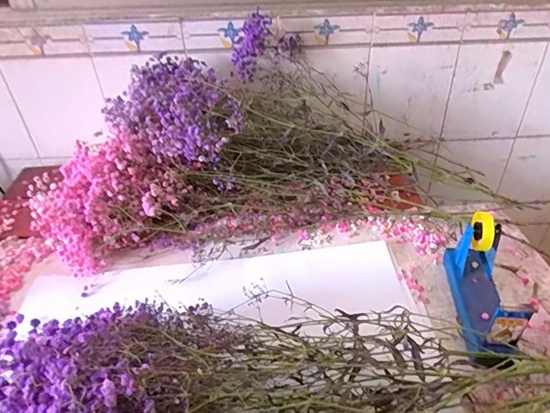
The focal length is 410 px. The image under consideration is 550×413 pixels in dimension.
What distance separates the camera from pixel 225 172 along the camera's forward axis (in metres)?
0.764

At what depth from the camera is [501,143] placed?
108.0 cm

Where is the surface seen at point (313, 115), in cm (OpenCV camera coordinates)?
(7.9, -18.3, 83.3)

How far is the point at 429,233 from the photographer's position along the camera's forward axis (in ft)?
2.521

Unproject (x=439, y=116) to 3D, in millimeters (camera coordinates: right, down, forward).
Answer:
(413, -226, 1019)

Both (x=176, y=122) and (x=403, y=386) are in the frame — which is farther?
(x=176, y=122)

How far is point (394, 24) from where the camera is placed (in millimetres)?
895

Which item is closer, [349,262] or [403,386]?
[403,386]

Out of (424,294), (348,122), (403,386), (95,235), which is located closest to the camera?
(403,386)

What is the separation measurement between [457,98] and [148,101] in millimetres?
718

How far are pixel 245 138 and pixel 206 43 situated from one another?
0.293 metres

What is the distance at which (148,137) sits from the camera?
79.0cm

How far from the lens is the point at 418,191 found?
886 millimetres

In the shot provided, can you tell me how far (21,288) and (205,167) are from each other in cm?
37.4

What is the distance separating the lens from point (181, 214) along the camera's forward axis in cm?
80.1

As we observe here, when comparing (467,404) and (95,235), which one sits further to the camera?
(95,235)

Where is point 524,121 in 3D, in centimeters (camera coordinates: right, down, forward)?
(64.6, -22.0, 104.1)

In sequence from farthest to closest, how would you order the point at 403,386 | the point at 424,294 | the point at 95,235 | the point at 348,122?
the point at 348,122 → the point at 95,235 → the point at 424,294 → the point at 403,386

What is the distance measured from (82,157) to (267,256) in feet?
1.259

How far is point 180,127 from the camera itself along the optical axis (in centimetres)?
76.0

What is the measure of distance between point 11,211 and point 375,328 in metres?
0.808

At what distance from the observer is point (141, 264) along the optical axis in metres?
0.751

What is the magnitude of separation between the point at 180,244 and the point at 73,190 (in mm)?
214
